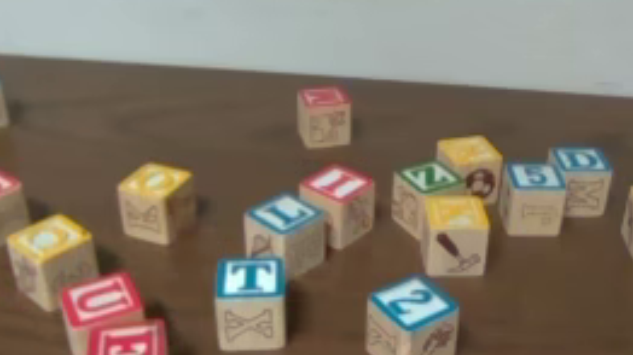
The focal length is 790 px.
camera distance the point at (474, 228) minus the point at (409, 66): -227 millimetres
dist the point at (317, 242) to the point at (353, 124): 169 millimetres
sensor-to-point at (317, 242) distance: 404 millimetres
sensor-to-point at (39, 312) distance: 381 millimetres
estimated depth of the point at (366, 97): 596 millimetres
